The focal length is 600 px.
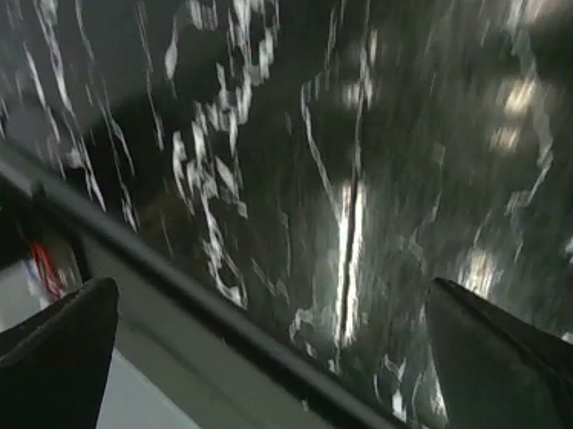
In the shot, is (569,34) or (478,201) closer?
(569,34)

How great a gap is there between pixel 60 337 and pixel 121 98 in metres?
0.21

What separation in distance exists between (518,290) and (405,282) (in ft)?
0.14

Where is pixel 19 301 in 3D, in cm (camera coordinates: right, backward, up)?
(-30.6, -67.9, -9.9)

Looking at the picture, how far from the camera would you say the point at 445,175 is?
7.15 inches

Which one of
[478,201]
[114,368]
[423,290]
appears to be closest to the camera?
[478,201]

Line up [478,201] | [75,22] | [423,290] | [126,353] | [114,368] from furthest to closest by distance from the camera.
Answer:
[114,368] > [126,353] > [75,22] > [423,290] > [478,201]

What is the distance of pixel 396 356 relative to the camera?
23.9 cm

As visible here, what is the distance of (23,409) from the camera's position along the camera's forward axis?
9.3cm

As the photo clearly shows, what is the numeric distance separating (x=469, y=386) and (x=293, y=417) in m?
0.22

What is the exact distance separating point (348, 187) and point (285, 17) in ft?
0.20

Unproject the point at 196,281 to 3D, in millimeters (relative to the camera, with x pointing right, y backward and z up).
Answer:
(-50, -336, -37)

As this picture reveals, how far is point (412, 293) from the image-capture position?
0.22 meters

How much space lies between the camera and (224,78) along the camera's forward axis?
23.5 centimetres

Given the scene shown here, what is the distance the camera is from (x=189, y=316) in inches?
14.34

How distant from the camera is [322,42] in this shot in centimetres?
19.1

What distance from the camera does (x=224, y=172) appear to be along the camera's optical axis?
26.6cm

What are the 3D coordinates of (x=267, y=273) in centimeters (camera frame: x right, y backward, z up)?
(-0.9, -27.9, -2.7)

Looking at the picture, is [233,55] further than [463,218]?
Yes

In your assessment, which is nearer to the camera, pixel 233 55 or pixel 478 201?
pixel 478 201

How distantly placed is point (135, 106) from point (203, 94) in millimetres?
60

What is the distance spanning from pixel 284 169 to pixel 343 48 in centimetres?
6.2

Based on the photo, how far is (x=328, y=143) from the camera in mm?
210
